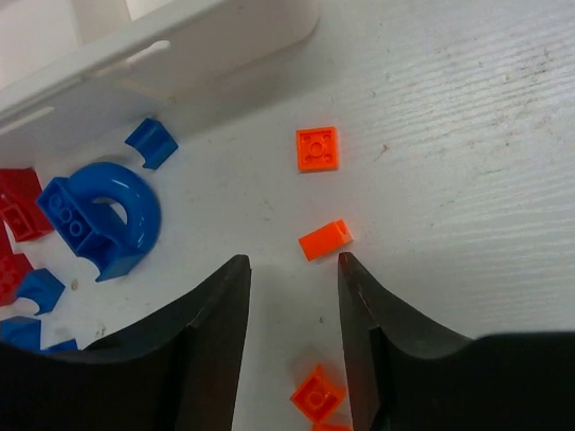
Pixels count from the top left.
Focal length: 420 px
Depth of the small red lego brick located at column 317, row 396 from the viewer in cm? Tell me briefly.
The depth is 16.5 centimeters.
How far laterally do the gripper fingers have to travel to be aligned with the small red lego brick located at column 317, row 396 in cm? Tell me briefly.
For the small red lego brick located at column 317, row 396: 0.9 centimeters to the right.
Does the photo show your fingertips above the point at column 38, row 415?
Yes.
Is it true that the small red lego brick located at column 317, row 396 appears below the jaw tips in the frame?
Yes.
